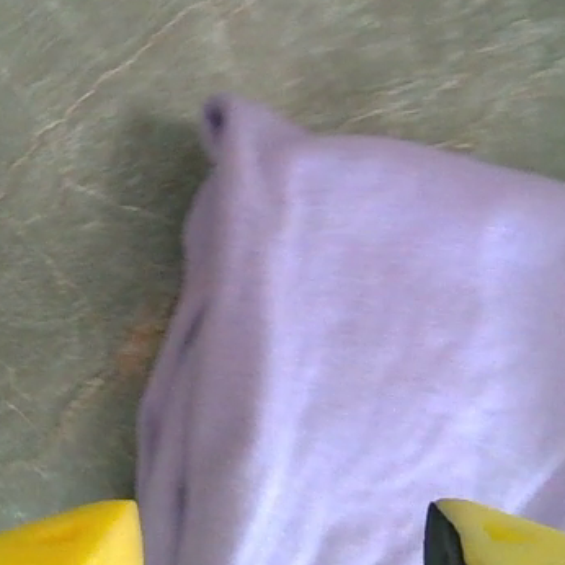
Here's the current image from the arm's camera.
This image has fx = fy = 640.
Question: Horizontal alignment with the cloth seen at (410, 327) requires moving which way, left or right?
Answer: right

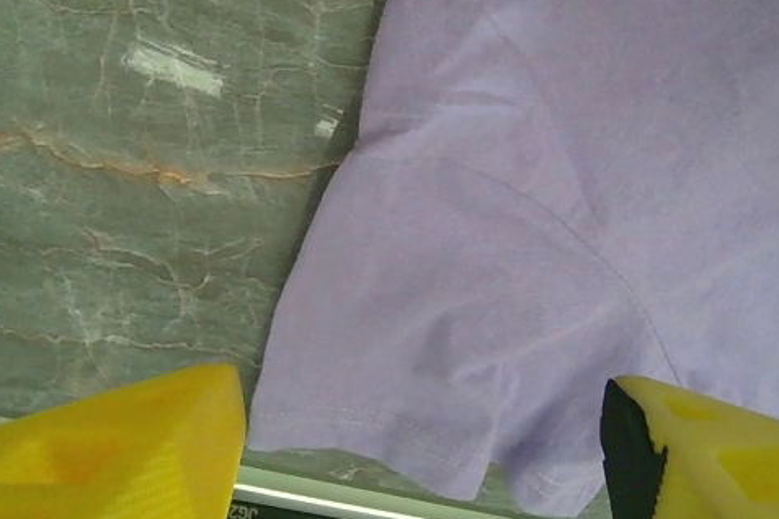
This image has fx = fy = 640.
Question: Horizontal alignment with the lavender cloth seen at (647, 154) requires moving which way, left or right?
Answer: right

